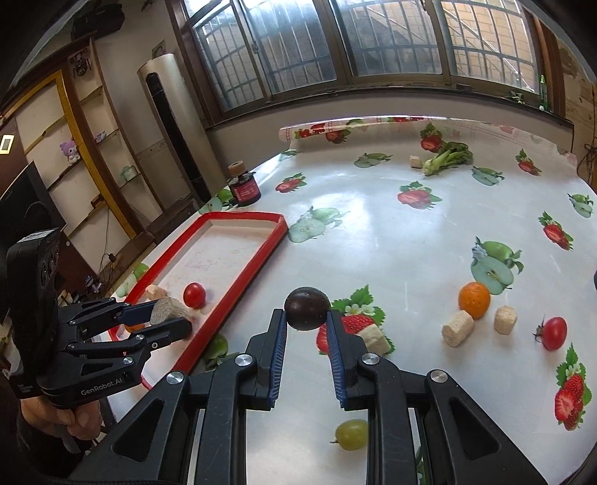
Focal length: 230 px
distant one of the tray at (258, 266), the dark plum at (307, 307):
the tray
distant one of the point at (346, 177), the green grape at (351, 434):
the point at (346, 177)
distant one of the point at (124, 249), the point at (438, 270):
the point at (124, 249)
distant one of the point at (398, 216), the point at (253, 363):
the point at (398, 216)
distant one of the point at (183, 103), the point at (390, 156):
the point at (183, 103)
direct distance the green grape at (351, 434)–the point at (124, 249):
2252 mm
